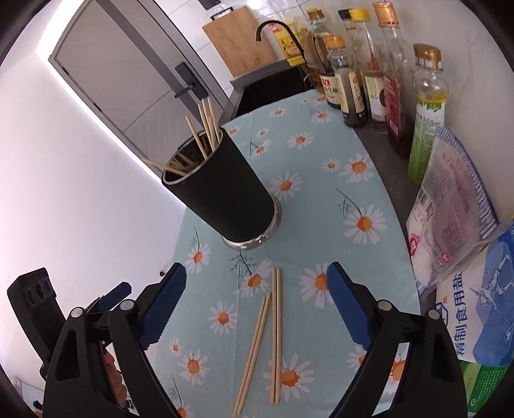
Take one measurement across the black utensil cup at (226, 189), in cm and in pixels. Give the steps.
True span ≈ 19.7 cm
Edge pixels: (182, 145), (272, 235)
Span in the image = √((272 - 182)² + (235 - 145)²) = 127 px
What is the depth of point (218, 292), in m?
0.295
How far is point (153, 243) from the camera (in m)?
1.487
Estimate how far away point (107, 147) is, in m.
1.175
